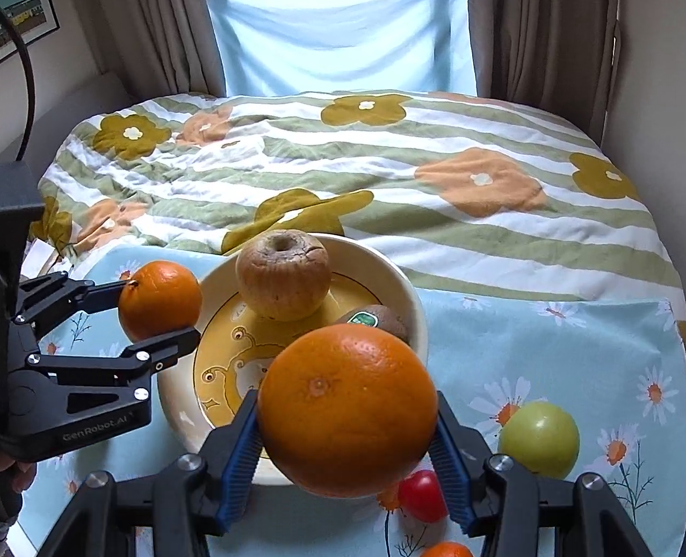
- I want to know how far the daisy tablecloth near [556, 346] is from the camera. (in centimetres)
- 22.4 cm
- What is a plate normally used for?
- Serving or holding food
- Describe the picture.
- Black grippers hold orange fruits over a plate on a daisy-patterned cloth, with more round produce nearby and a bed with a striped, flowered cover behind.
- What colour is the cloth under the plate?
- The cloth is light blue with white daisies.
- How far off is point [134, 73] from whoever took this picture? (in centimetres)
- 112.1 cm
